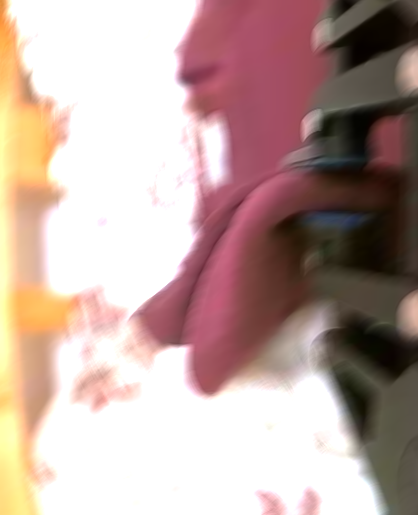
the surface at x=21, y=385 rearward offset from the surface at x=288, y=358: 14 cm
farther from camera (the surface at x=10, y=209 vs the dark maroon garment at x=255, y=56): the surface at x=10, y=209
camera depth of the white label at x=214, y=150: 33 cm
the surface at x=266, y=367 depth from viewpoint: 31 cm
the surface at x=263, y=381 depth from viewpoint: 31 cm
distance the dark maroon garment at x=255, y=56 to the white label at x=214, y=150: 9 cm
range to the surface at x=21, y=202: 50 cm
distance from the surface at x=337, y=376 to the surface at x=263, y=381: 23 cm
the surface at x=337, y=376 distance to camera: 9 cm
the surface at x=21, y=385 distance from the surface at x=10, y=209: 22 cm
